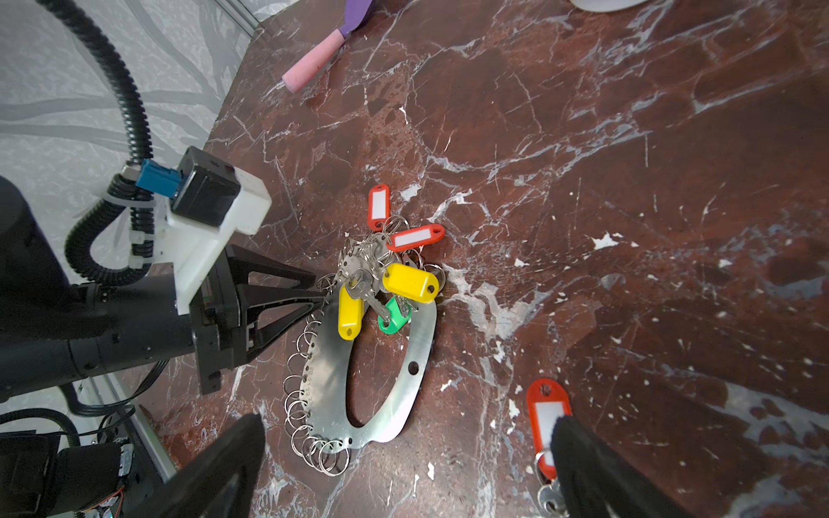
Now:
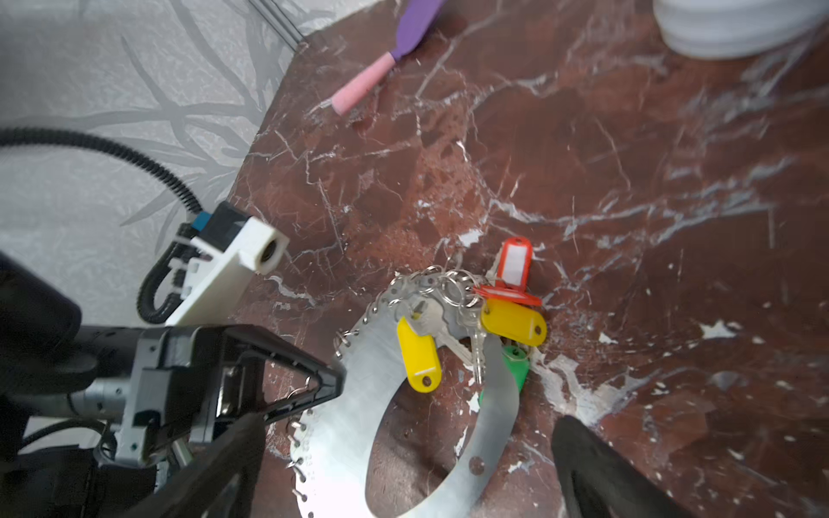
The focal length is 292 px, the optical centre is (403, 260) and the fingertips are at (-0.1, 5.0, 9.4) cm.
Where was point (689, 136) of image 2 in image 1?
[588, 81]
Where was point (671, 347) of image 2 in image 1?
[570, 261]
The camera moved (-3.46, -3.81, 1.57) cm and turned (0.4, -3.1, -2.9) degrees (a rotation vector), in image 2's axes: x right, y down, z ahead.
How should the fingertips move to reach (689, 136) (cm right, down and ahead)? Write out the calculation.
Match in image 1: (588, 81)
Lens distortion: small
Corrected for the turn = (588, 81) rotated by (-0.4, 3.1, 2.9) degrees = (619, 87)
Disparity in x = 619 - 689 = -70 px
Pixels from centre = 619 - 403 = 216 px
Depth = (focal length × move right - pixels from centre × move ahead) / disparity = (292 × (-3.46) - 216 × 1.57) / (-70) = (-1010.32 - 339.12) / (-70) = -1349.44 / (-70) = 19.3 cm
Right of the camera ≈ 19.0 cm
Down from the camera ≈ -7.8 cm
Offset = (right, down, depth) - fingertips = (19.0, -7.8, 19.3) - (-0.1, 5.0, 9.4) = (19.1, -12.8, 9.9) cm
Between the fingers? no
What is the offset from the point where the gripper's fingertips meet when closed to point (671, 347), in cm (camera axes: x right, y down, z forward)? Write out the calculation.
Match in image 1: (570, 261)
Lens distortion: small
Corrected for the turn = (570, 261) rotated by (-0.4, 3.1, 2.9) degrees = (591, 272)
Disparity in x = 591 - 671 = -80 px
Pixels from centre = 591 - 403 = 188 px
Depth = (focal length × move right - pixels from centre × move ahead) / disparity = (292 × (-3.46) - 188 × 1.57) / (-80) = (-1010.32 - 295.16) / (-80) = -1305.48 / (-80) = 16.3 cm
Right of the camera ≈ 15.0 cm
Down from the camera ≈ 4.5 cm
Offset = (right, down, depth) - fingertips = (15.0, 4.5, 16.3) - (-0.1, 5.0, 9.4) = (15.1, -0.5, 6.9) cm
Between the fingers? no
